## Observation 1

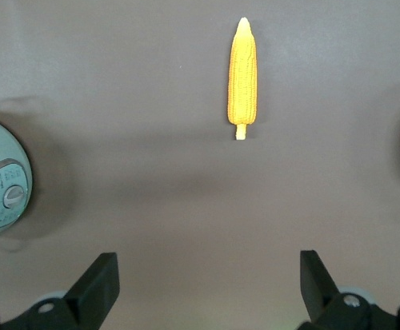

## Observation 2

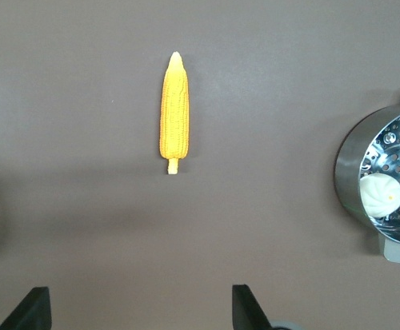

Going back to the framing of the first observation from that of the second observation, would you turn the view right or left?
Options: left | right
left
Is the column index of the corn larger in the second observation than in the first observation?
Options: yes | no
no
